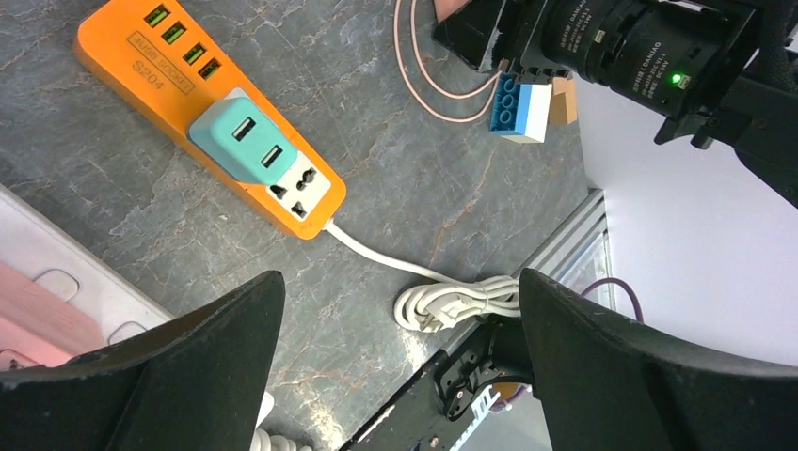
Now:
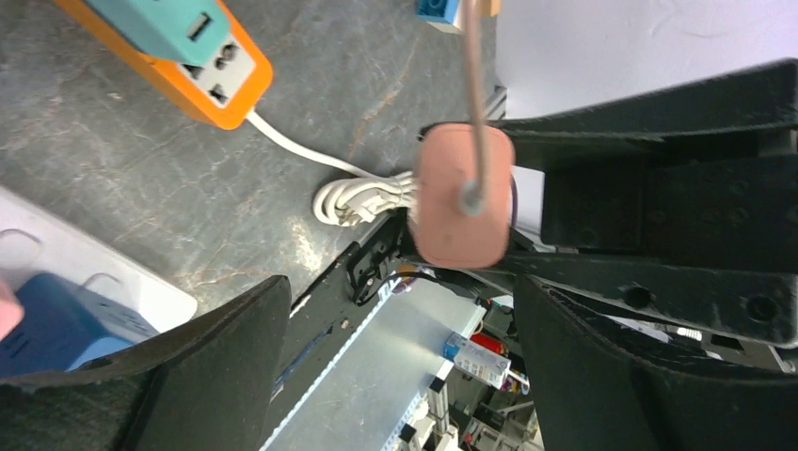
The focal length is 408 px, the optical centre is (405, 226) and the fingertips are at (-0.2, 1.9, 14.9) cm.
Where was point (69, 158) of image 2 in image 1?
[185, 267]
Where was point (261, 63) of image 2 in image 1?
[336, 182]
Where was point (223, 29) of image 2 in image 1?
[291, 156]
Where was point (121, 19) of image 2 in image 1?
[219, 157]
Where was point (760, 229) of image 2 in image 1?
out of view
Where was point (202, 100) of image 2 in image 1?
[285, 215]
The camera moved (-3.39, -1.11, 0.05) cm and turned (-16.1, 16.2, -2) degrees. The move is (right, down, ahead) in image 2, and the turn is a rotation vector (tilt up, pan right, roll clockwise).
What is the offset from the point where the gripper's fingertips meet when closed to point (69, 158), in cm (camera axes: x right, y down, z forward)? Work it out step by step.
Match in image 1: (185, 267)
Lens distortion: small
Without the rotation = (185, 267) rotated by (16.1, -16.2, 2) degrees = (-2, 134)
Shift in x = -2 - 69 = -71 px
Pixels from centre = -2 - 405 = -407 px
Depth = (focal length × move right - pixels from centre × move ahead) / shift = (408 × (-3.39) - (-407) × 0.05) / (-71) = (-1383.12 - (-20.35)) / (-71) = -1362.77 / (-71) = 19.2 cm
Right of the camera ≈ -16.1 cm
Down from the camera ≈ -3.3 cm
From the fingertips = (right, down, depth) - fingertips = (-16.1, -3.3, 19.2) - (-0.2, 1.9, 14.9) = (-15.9, -5.2, 4.3) cm
If I closed now, would that point be between the fingertips? no
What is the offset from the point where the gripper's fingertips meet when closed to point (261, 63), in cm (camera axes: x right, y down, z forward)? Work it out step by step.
Match in image 1: (336, 182)
Lens distortion: small
Without the rotation = (336, 182) rotated by (16.1, -16.2, 2) degrees = (200, 42)
Shift in x = 200 - 261 = -61 px
Pixels from centre = 200 - 405 = -205 px
Depth = (focal length × move right - pixels from centre × move ahead) / shift = (408 × (-3.39) - (-205) × 0.05) / (-61) = (-1383.12 - (-10.25)) / (-61) = -1372.87 / (-61) = 22.5 cm
Right of the camera = (x - centre x) × depth / focal length = (261 - 405) × 22.5 / 408 = -7.9 cm
Down from the camera = (y - centre y) × depth / focal length = (63 - 226) × 22.5 / 408 = -9.0 cm
From the fingertips = (right, down, depth) - fingertips = (-7.9, -9.0, 22.5) - (-0.2, 1.9, 14.9) = (-7.7, -10.9, 7.6) cm
If I closed now, would that point be between the fingertips? no
